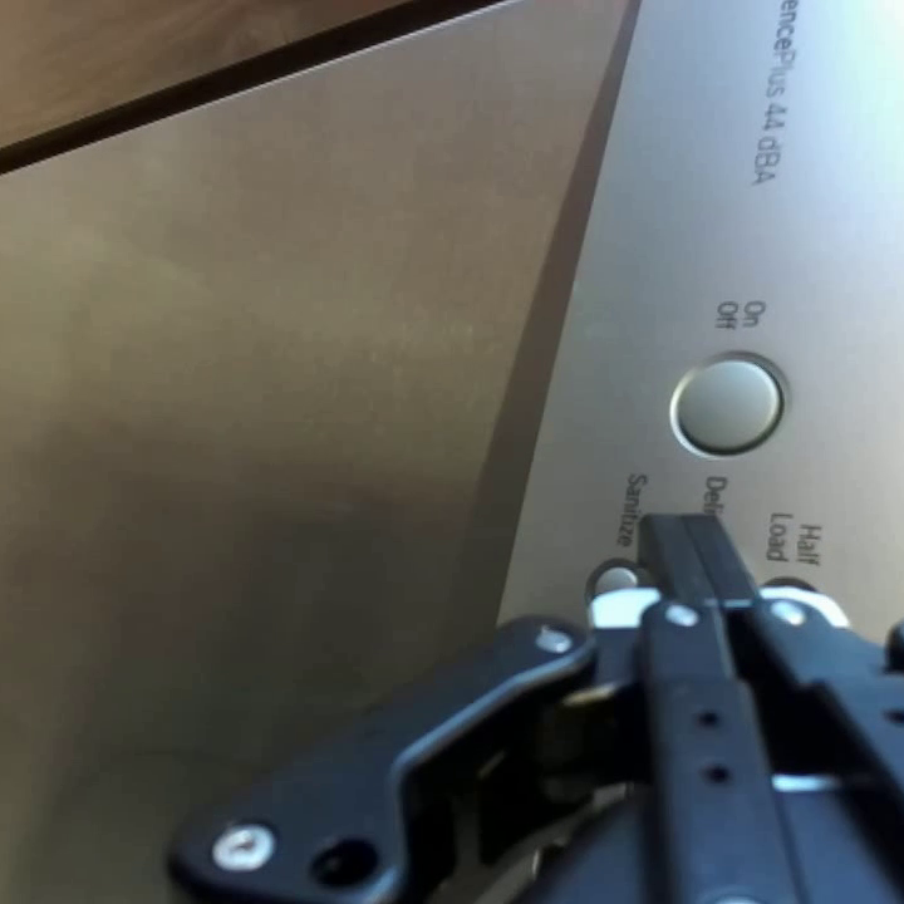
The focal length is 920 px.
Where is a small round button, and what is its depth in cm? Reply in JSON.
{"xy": [728, 403], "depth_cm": 19.3}
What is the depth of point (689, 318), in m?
0.205
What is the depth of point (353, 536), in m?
0.258
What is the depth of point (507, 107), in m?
0.272
